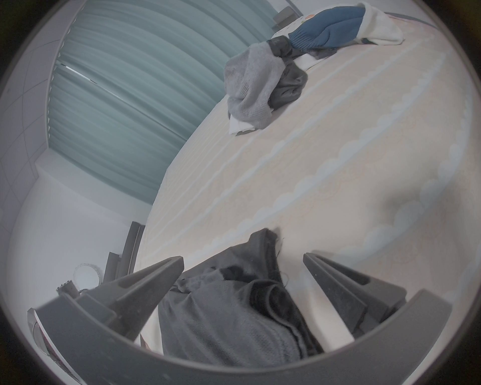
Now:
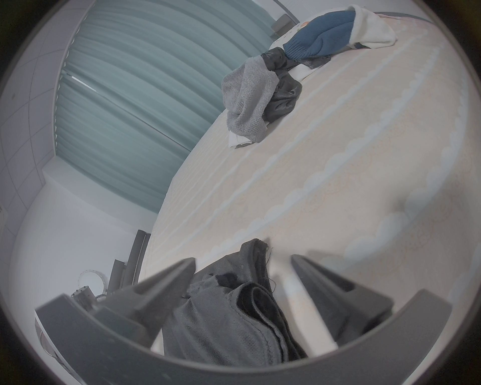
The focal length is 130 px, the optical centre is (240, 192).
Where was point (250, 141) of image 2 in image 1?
[253, 128]
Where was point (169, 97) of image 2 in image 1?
[165, 85]
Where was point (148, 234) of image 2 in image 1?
[142, 226]
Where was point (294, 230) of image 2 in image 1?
[307, 219]
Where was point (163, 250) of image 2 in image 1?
[159, 242]
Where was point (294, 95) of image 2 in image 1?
[300, 82]
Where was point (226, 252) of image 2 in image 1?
[229, 243]
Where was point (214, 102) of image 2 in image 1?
[210, 92]
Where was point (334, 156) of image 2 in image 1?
[347, 143]
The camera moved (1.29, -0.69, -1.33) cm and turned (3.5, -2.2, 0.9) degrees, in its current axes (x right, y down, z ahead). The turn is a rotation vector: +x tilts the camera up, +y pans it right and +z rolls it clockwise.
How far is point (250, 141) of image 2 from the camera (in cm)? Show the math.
Same point in image 1: (253, 128)
Lens distortion: too large to triangulate
Depth by eye ~ 26.1 cm
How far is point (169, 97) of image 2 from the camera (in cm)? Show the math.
Same point in image 1: (165, 85)
Lens distortion: too large to triangulate
Depth by eye ~ 104.3 cm
